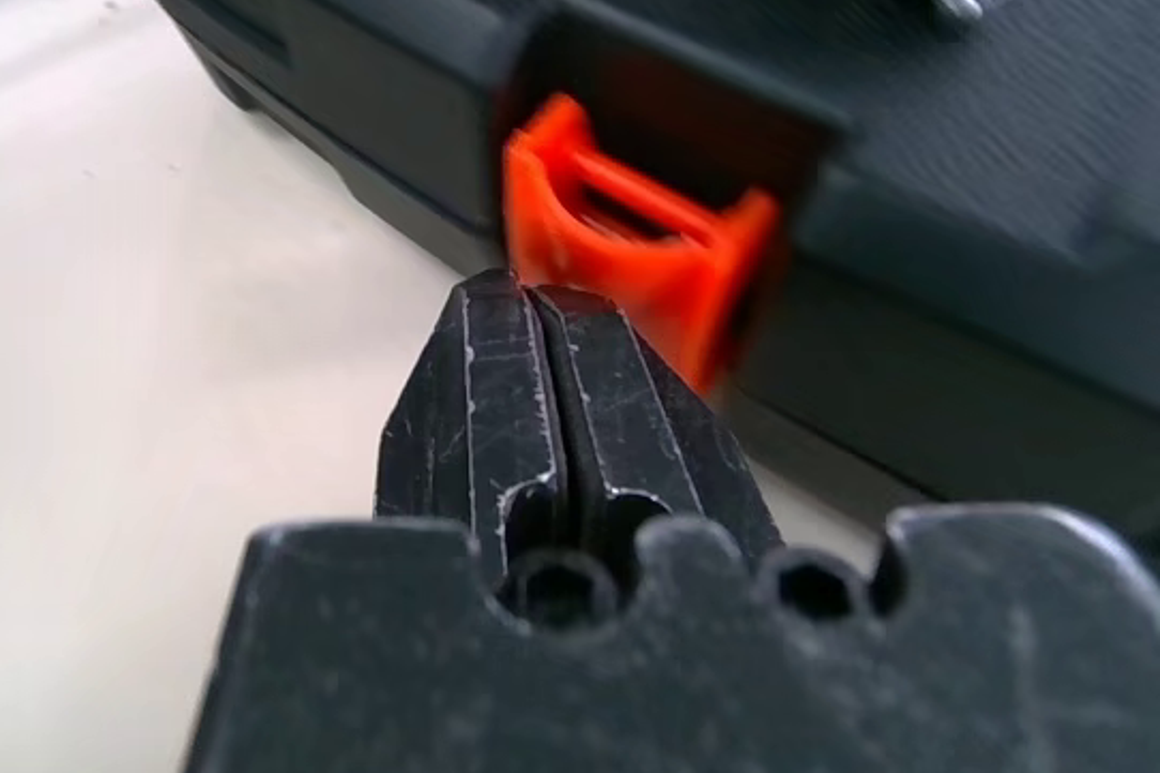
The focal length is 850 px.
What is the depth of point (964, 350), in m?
0.075
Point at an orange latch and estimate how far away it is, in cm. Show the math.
Pixel: (591, 223)
Endpoints: (505, 181), (740, 295)
Apparent size = √((740 - 505)² + (295 - 181)²) = 261 px
True size ≈ 3.0 cm
Depth = focal length × true size / apparent size = 850 × 3.0 / 261 = 9.8 cm
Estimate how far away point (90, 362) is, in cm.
15.4
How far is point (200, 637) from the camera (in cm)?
12.5
